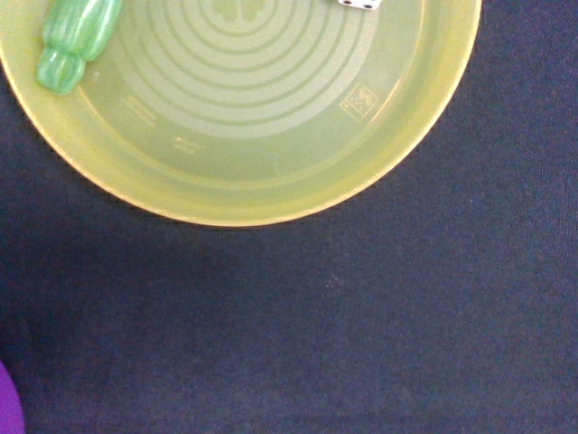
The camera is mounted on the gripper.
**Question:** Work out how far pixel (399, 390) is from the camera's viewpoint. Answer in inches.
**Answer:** roughly 9.0 in

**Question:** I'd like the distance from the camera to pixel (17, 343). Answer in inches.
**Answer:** roughly 9.0 in

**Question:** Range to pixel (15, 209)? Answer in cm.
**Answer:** roughly 22.9 cm

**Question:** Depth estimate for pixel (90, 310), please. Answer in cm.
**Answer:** roughly 22.9 cm

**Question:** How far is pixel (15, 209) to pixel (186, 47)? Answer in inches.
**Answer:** roughly 3.8 in

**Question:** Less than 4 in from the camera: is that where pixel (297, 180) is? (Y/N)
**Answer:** N

